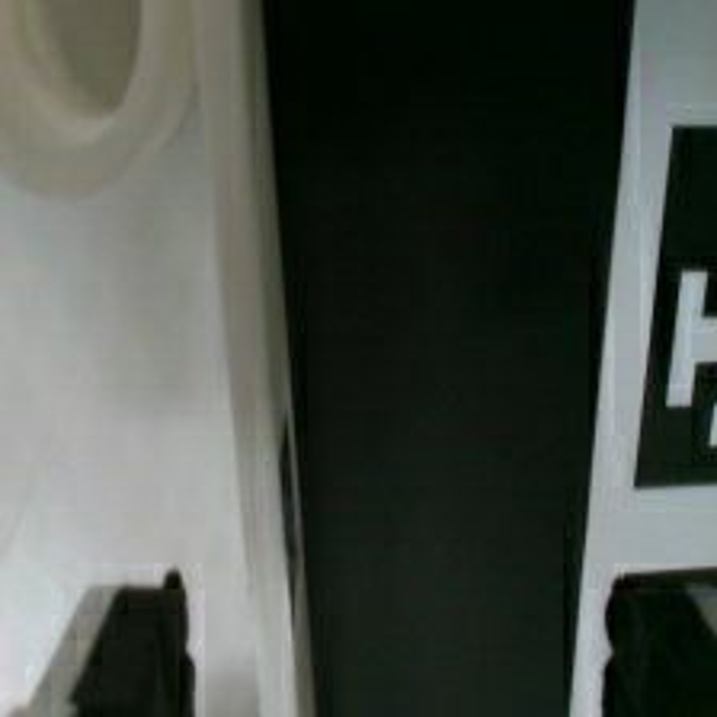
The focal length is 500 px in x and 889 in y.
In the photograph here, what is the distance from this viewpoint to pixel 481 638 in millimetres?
124

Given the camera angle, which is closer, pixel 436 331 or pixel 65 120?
pixel 65 120

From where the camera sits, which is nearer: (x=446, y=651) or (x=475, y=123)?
(x=475, y=123)

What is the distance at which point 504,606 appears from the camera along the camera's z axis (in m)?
0.123

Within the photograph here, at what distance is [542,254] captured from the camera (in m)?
0.108

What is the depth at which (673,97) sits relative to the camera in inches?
4.12

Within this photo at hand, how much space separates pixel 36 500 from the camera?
0.350ft

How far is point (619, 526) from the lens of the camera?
0.122m

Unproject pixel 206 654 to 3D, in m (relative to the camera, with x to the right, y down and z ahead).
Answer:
(-0.036, 0.039, 0.116)

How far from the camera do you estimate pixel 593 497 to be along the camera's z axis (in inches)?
4.72

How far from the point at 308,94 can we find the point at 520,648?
90mm

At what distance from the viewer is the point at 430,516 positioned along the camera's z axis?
0.117 m

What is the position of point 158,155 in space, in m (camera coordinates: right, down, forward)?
(-0.039, -0.021, 0.096)

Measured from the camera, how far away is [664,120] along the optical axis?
105 millimetres

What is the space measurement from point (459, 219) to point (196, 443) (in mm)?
61

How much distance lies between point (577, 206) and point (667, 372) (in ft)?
0.107

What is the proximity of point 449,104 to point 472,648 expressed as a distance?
73 mm

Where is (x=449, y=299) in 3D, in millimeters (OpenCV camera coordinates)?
(18, -6, 108)

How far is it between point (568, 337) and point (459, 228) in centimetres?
2.9

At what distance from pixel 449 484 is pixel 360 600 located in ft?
0.086
